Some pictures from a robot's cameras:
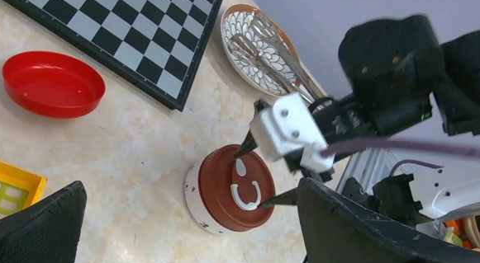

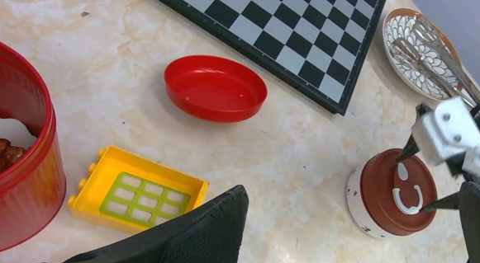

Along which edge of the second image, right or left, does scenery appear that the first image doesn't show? Left
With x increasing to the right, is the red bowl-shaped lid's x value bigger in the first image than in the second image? No
